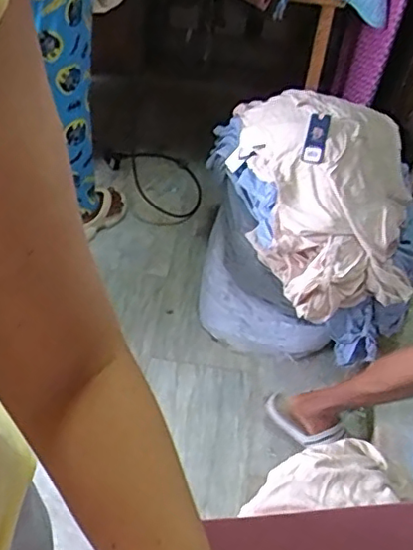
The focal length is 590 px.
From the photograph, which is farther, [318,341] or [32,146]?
[318,341]

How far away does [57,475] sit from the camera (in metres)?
0.34

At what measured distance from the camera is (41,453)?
1.152ft

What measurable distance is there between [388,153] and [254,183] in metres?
0.31

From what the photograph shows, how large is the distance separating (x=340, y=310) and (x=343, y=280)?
0.09 meters

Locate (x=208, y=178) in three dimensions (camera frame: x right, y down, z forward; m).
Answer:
(0.007, -0.329, 2.087)

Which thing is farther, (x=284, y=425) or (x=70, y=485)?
(x=284, y=425)

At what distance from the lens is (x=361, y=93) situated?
1725 millimetres

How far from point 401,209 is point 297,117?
31.9 centimetres

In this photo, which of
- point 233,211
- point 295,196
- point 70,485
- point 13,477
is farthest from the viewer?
point 233,211

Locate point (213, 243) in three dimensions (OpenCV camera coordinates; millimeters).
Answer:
(19, -83, 1643)

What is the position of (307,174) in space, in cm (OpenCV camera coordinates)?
(22.1, -21.9, 134.7)

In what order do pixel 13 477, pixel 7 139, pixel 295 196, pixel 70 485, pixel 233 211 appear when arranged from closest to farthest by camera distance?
pixel 7 139, pixel 70 485, pixel 13 477, pixel 295 196, pixel 233 211

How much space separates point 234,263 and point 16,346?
1.25 m

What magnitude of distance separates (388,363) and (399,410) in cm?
28.3

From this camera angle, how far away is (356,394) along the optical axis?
1286 mm

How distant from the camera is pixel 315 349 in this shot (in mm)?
1625

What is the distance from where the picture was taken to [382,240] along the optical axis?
4.453ft

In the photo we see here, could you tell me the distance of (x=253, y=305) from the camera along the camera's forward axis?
5.040 ft

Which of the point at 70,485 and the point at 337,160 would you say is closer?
the point at 70,485

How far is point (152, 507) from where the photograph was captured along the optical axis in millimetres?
321

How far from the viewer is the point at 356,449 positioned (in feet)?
2.98

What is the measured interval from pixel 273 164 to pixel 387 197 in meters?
0.27
